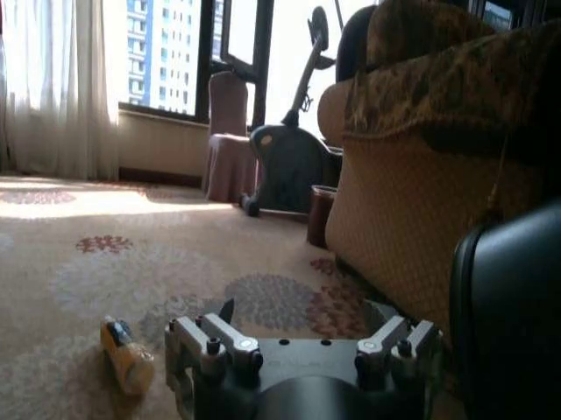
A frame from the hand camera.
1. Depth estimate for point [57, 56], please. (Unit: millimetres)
2275 millimetres.
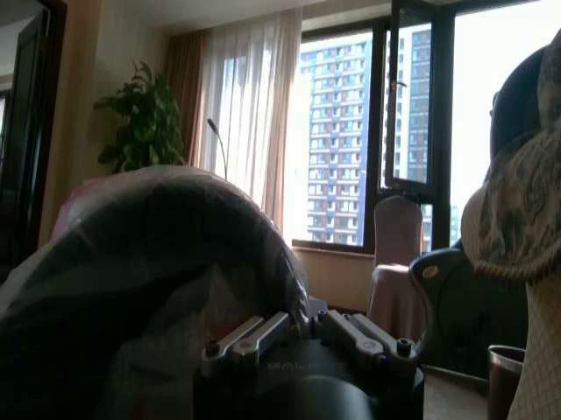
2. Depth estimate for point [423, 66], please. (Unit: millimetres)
2655 millimetres.
